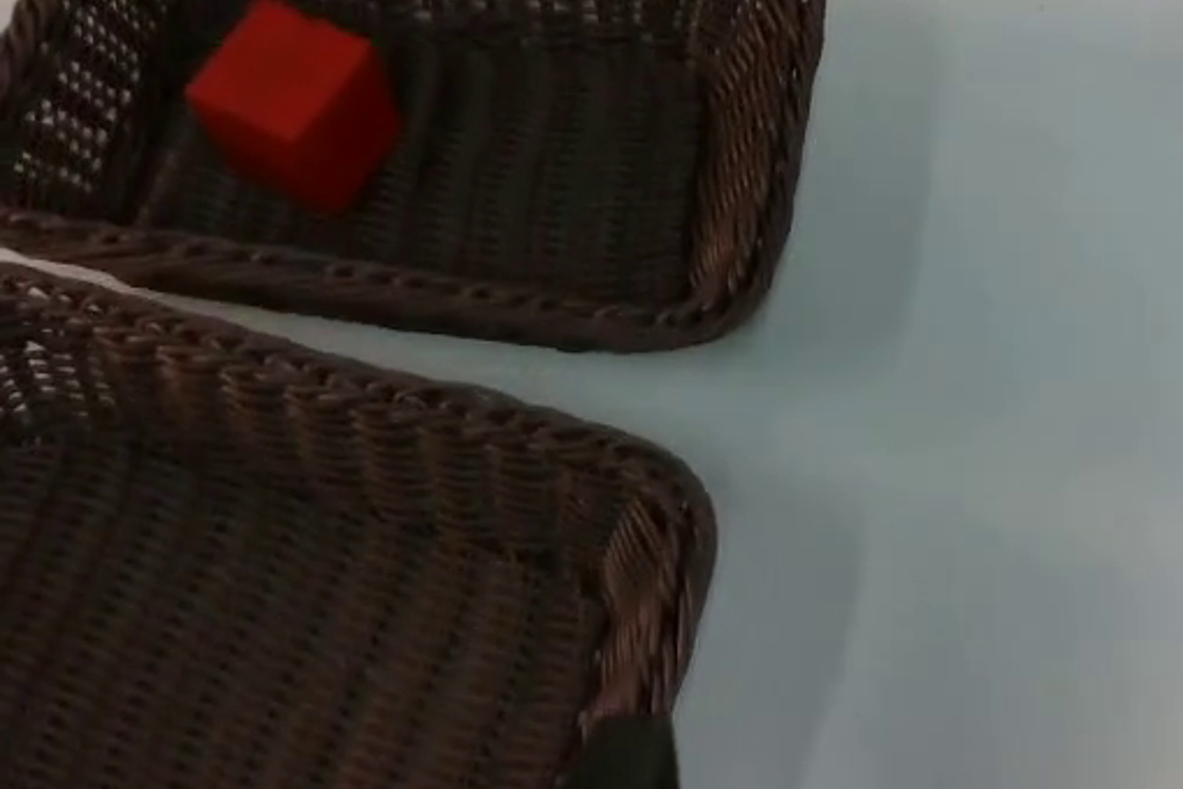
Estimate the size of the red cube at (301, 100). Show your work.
True size: about 6.7 cm
Edges: (248, 175), (348, 35)
Size in the image = sqrt((348 - 248)^2 + (175 - 35)^2) = 172 px
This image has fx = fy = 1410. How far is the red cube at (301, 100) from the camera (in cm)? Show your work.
Depth = focal length * true size / size in the image = 1410 * 6.7 / 172 = 54.9 cm
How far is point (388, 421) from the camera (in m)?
0.460
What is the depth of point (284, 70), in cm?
51.1
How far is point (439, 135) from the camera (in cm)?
56.3
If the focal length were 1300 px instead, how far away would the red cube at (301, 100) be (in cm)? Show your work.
Depth = focal length * true size / size in the image = 1300 * 6.7 / 172 = 50.6 cm
